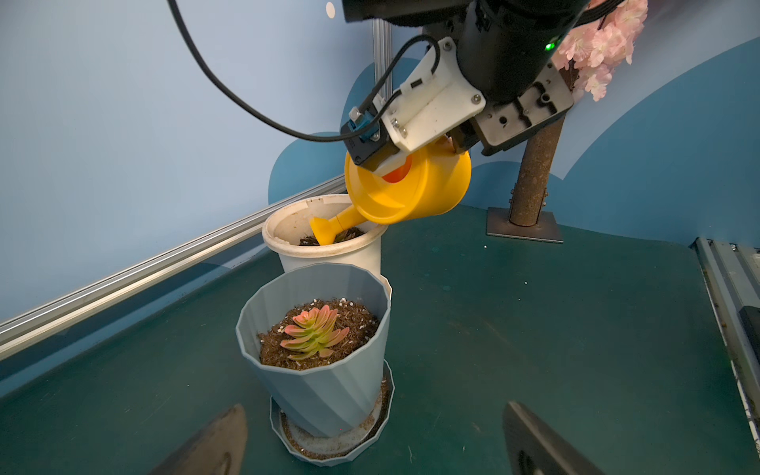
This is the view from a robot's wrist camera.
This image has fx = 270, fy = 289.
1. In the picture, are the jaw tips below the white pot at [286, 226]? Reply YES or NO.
YES.
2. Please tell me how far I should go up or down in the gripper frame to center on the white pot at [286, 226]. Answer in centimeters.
The gripper's vertical error to the white pot at [286, 226], expressed in its own frame, is 4.7 centimeters down.
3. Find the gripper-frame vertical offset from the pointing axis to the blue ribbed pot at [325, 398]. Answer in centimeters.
For the arm to point straight at the blue ribbed pot at [325, 398], its up/down shift in the gripper frame is 9.2 centimeters down.
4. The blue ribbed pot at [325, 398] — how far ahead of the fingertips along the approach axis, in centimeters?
I'd say 7.2 centimeters.
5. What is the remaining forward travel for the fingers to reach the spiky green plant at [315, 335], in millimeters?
Around 126 millimeters to go.
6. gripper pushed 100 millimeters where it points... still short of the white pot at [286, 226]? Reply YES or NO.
YES
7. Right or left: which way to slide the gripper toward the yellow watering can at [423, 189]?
Right.
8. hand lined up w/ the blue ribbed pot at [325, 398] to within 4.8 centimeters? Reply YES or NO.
NO
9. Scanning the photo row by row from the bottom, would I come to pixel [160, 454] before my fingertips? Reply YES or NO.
YES.
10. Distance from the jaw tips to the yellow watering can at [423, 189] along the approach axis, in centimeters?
16.5 centimeters from the fingertips.
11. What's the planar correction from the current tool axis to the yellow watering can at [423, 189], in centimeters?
It's 4.2 centimeters to the right and 3.3 centimeters up in the gripper's frame.
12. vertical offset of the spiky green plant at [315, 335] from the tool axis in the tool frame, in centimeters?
The up/down move of the end effector in its own frame that lines it up with the spiky green plant at [315, 335] is 8.3 centimeters down.
